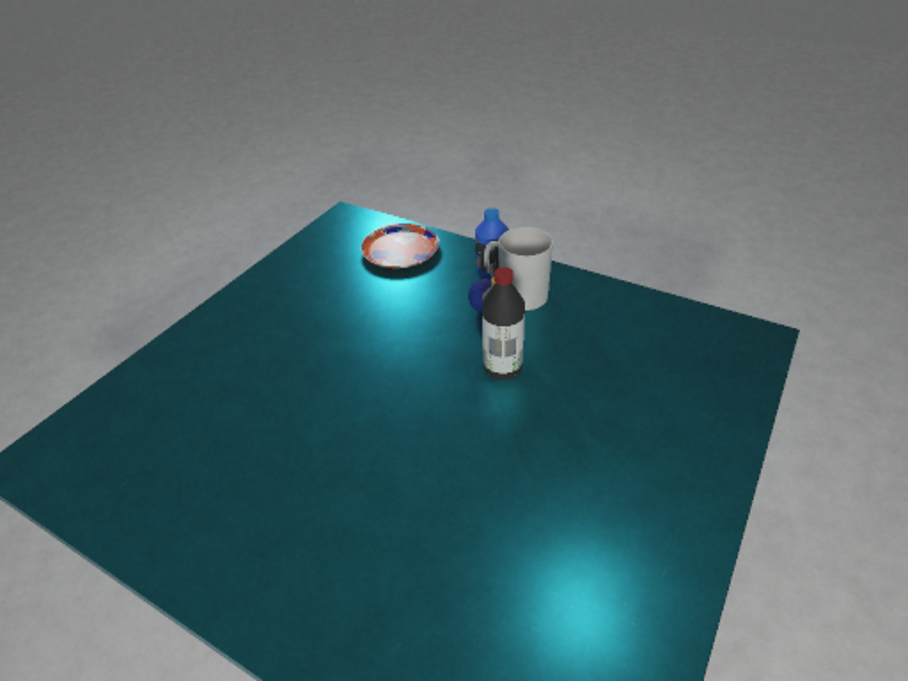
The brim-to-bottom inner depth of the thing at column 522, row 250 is 13 centimetres.
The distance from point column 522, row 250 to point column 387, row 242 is 34 centimetres.
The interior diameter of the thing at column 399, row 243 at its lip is 17 centimetres.
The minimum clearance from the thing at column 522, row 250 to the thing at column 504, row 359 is 12 centimetres.
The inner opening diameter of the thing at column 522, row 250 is 10 centimetres.
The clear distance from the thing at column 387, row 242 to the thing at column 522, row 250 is 15 centimetres.
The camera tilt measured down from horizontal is 42°.
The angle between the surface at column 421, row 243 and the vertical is 88°.
